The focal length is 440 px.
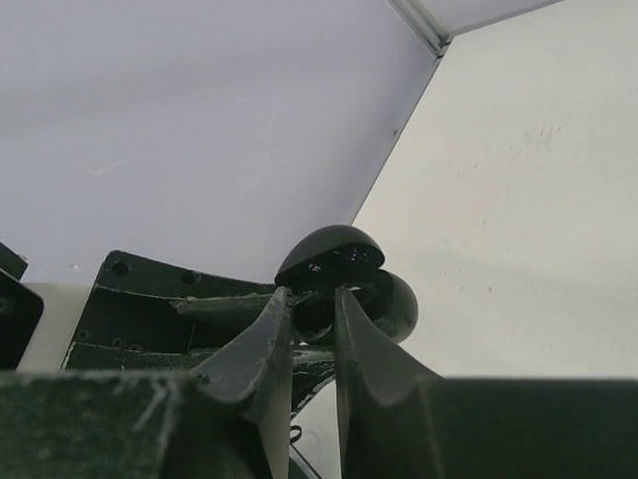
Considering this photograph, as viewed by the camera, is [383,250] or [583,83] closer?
[583,83]

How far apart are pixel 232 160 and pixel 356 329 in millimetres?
612

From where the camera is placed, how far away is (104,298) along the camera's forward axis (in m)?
0.21

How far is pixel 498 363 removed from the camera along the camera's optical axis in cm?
41.2

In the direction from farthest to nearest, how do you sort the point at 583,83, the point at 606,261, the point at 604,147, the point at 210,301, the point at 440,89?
the point at 440,89 > the point at 583,83 > the point at 604,147 > the point at 606,261 > the point at 210,301

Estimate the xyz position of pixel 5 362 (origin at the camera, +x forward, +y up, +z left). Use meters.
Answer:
(0.185, -0.052, 0.134)

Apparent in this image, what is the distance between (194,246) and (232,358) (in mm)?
611

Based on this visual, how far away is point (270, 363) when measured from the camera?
8.6 centimetres

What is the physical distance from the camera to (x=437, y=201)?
0.59 m

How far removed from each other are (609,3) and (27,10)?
70.6 cm

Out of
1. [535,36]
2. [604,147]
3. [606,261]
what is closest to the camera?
[606,261]

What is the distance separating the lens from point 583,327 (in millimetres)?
372

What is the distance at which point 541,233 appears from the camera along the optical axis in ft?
1.47

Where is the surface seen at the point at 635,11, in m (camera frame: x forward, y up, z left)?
(0.505, 0.261, -0.363)

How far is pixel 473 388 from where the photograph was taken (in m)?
0.03

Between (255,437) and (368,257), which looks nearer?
(255,437)

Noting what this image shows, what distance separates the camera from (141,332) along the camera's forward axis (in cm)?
20.7

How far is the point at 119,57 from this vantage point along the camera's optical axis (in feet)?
1.92

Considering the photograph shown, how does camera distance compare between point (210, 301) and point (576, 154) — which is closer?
point (210, 301)

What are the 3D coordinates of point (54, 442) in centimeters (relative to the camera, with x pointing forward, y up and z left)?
(3.1, -1.5, 1.9)

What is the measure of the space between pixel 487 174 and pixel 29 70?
1.891ft

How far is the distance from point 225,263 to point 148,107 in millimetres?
255

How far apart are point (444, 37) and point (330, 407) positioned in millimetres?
682
